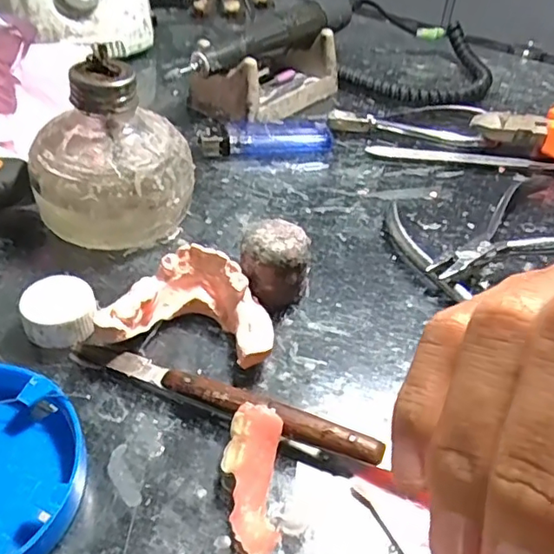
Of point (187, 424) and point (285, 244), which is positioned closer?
point (187, 424)

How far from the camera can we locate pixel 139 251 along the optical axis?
278mm

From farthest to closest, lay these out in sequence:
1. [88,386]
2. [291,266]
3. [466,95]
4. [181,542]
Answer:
[466,95], [291,266], [88,386], [181,542]

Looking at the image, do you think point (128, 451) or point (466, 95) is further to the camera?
point (466, 95)

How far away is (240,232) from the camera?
294 millimetres

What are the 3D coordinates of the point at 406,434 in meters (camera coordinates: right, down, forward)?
(0.027, 0.033, 0.120)

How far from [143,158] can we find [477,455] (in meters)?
0.206

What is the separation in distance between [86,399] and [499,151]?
0.975 ft

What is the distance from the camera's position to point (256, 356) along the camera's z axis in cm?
21.9

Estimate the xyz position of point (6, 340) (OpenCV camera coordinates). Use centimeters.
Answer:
(-11.0, 2.6, 23.2)

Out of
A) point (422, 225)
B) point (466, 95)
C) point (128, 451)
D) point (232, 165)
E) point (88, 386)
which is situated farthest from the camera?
point (466, 95)

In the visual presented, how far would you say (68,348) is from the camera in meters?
0.230

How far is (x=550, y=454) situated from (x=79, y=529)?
0.150 meters

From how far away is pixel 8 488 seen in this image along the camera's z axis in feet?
0.606

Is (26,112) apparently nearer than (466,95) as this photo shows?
Yes

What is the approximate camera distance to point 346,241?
0.964ft

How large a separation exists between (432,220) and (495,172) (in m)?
0.072

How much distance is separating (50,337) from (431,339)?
0.160 metres

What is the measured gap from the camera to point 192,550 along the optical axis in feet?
0.579

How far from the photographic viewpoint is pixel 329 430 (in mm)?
198

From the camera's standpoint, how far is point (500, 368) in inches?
3.86

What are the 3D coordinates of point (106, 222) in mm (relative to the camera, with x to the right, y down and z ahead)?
(-82, -26, 273)

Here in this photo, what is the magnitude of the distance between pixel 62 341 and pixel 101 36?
27.8 centimetres
